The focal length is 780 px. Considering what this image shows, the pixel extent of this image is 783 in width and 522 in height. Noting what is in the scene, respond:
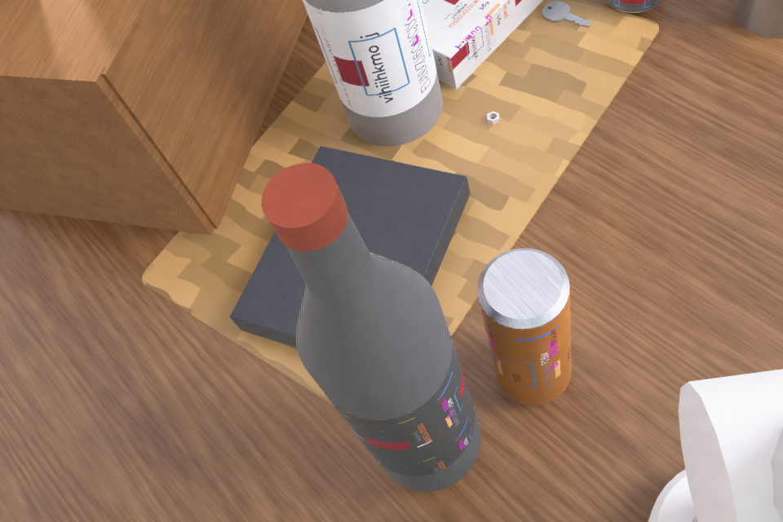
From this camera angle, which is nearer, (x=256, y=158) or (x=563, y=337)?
(x=563, y=337)

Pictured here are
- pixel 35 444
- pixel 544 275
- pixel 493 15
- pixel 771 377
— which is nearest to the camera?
pixel 771 377

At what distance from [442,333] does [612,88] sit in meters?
0.38

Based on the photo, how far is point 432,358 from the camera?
1.246 feet

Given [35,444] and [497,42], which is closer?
[35,444]

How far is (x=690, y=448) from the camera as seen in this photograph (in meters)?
0.33

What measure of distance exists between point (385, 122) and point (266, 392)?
24.6 cm

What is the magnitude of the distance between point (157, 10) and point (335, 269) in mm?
343

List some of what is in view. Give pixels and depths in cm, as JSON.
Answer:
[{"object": "bottle", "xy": [373, 338], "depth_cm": 35.4}]

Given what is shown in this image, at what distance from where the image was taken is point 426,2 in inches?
28.10

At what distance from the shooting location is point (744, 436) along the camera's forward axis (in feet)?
0.92

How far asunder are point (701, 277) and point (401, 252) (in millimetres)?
222

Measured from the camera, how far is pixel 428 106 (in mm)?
669

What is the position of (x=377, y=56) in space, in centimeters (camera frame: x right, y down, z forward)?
(-1.1, -15.7, 59.7)

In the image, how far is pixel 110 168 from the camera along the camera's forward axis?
619 millimetres

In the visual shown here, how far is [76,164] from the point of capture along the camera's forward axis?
0.63 meters

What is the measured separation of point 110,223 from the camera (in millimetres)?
714

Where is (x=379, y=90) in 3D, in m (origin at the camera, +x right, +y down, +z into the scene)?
(-0.010, -0.138, 0.628)
